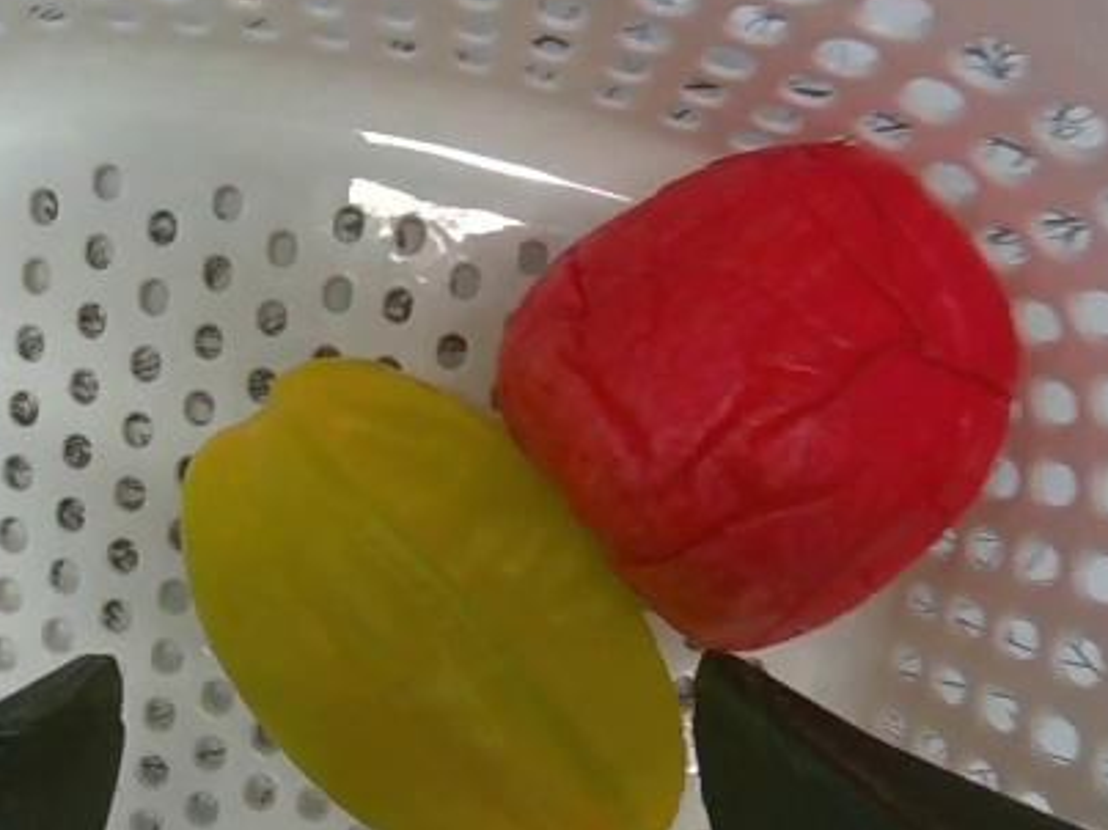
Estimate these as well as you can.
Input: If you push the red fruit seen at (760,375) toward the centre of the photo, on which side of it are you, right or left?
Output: Right.
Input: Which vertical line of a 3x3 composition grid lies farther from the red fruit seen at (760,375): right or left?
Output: Left.
